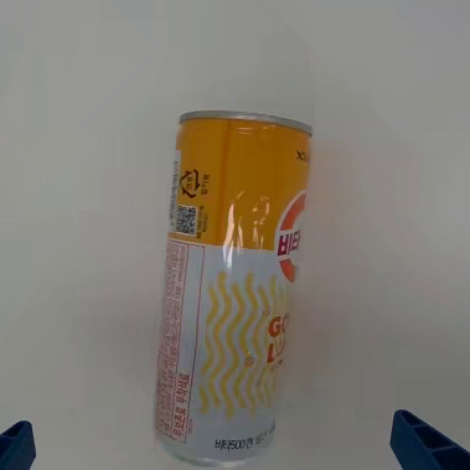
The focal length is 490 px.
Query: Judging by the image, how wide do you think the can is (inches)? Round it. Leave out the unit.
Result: 2
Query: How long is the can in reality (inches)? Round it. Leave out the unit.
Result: 5
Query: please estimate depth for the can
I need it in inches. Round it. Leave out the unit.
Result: 7
